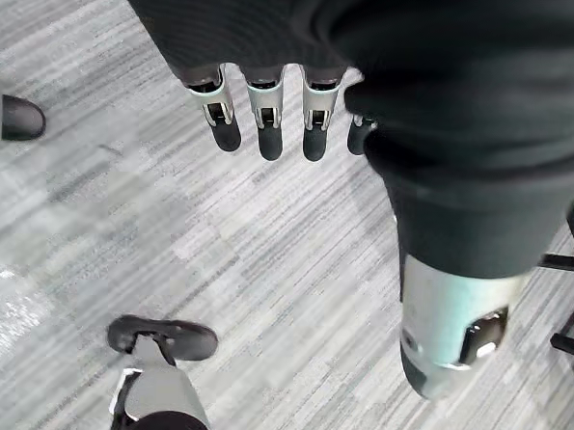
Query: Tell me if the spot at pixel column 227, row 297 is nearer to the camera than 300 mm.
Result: No
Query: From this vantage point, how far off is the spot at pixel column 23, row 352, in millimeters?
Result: 481
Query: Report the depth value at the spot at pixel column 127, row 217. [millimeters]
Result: 537
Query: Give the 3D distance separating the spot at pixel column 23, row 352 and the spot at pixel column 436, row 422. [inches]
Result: 36.8
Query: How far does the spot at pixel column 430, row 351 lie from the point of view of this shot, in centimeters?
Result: 9.2
